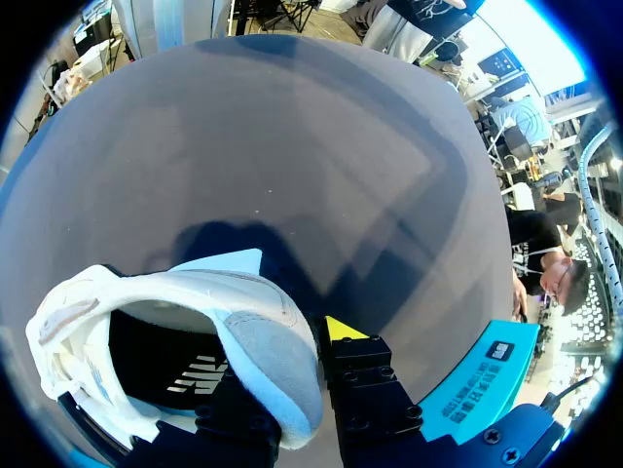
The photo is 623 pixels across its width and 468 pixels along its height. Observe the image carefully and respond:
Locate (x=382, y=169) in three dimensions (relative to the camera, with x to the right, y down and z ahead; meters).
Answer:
(0.087, -0.083, 0.227)

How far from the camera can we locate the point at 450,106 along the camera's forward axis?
0.344 metres

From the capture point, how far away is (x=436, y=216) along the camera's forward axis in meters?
0.254

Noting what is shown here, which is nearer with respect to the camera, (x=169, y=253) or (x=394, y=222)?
(x=169, y=253)

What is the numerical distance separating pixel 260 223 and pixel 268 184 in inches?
1.45

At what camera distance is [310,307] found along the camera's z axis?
181 mm

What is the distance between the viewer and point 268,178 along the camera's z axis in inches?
7.11

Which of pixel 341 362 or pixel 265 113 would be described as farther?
pixel 265 113

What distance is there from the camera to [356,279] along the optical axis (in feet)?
0.657

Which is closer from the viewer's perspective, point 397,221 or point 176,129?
point 176,129

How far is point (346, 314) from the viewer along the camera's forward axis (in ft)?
0.632

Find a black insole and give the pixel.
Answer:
(166, 369)

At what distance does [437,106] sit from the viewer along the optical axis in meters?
0.315

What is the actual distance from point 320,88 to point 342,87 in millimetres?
36

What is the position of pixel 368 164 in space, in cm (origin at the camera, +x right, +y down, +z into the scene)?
(6.8, -8.6, 22.1)

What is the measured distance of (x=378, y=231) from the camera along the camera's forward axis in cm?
21.5

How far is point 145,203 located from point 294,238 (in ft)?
0.475

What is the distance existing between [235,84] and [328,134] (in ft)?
0.418
